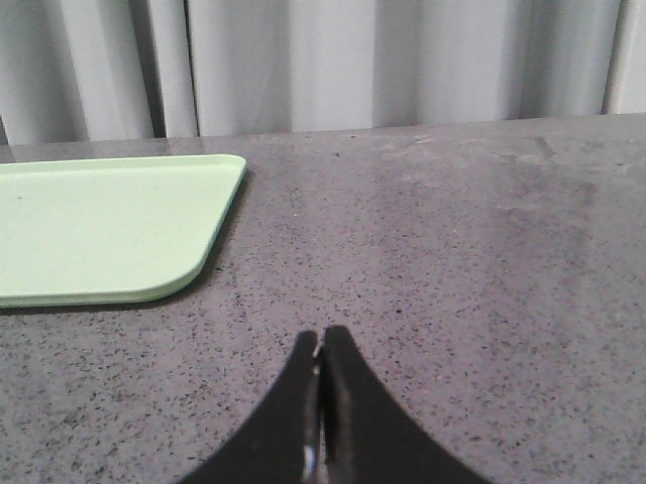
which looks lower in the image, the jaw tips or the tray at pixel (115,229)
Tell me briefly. The jaw tips are lower in the image.
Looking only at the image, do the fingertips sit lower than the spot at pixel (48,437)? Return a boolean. False.
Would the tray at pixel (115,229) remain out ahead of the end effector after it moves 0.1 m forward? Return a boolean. true
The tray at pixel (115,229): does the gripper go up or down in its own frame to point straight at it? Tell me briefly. You'd move down.
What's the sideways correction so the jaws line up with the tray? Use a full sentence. The lateral shift required before the jaws line up with the tray is 0.16 m to the left.
